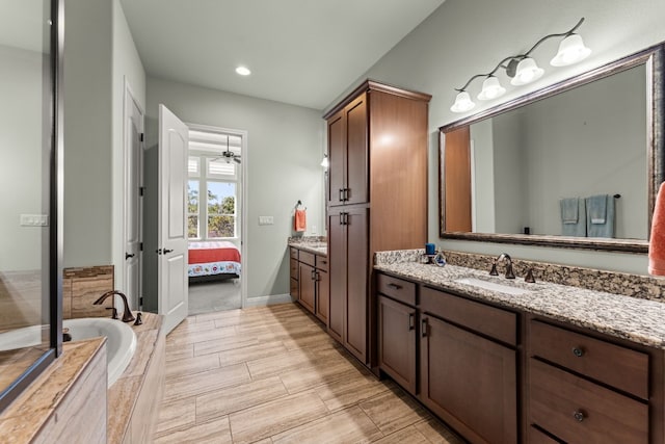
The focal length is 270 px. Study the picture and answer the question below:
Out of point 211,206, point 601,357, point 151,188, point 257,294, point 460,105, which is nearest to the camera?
point 601,357

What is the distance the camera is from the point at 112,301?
1918 mm

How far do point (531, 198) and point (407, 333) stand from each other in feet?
3.72

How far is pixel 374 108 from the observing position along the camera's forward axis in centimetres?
208

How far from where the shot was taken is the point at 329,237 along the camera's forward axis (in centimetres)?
261

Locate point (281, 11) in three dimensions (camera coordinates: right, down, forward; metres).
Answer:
(-0.43, -1.75, 2.28)

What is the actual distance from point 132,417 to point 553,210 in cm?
227

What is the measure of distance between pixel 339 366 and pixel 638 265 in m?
1.94

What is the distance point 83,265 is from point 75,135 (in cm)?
90

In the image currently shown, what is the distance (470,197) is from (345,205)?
97 cm

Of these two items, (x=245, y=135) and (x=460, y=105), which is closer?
(x=460, y=105)

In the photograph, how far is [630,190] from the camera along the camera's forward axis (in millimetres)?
1283

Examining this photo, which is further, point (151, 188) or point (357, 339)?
point (151, 188)

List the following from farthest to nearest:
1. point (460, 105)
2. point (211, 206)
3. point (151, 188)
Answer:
1. point (211, 206)
2. point (151, 188)
3. point (460, 105)

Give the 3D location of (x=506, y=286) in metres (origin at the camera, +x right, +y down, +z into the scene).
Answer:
(0.97, 0.36, 1.53)

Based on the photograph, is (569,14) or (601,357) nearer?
(601,357)

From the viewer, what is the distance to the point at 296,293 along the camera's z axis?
12.3ft

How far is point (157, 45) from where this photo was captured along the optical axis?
2.71 meters

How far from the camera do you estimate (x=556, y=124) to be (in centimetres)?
153

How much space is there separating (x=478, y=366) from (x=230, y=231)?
669 centimetres

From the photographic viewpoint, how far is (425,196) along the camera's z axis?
7.63 ft

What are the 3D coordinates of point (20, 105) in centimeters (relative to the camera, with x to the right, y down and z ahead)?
(-66, -24, 57)

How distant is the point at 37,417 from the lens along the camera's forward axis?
402 mm
